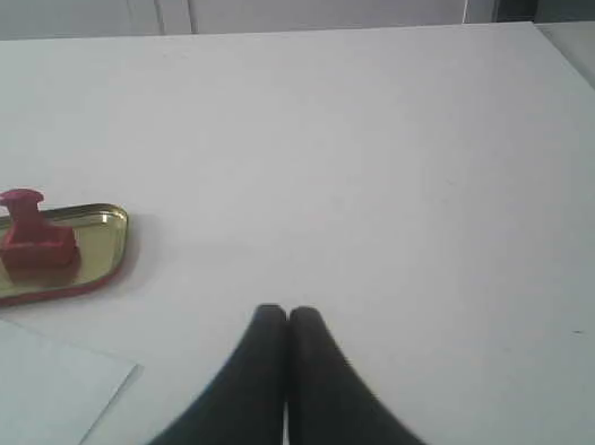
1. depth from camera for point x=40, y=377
Approximately 0.320 metres.
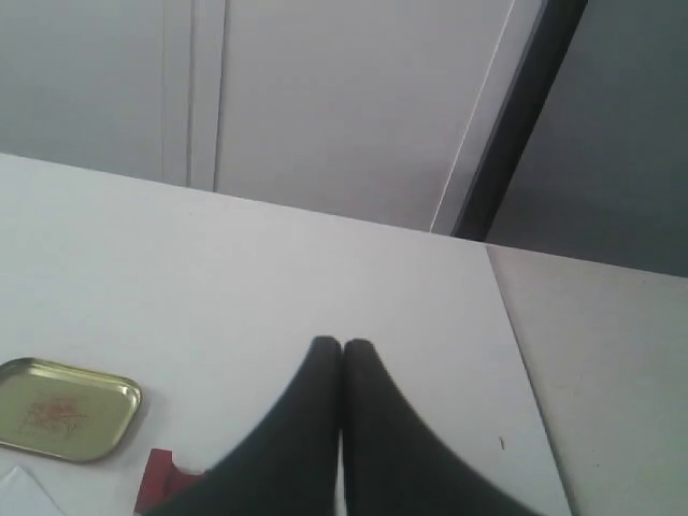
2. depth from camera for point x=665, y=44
Approximately 0.752 metres.
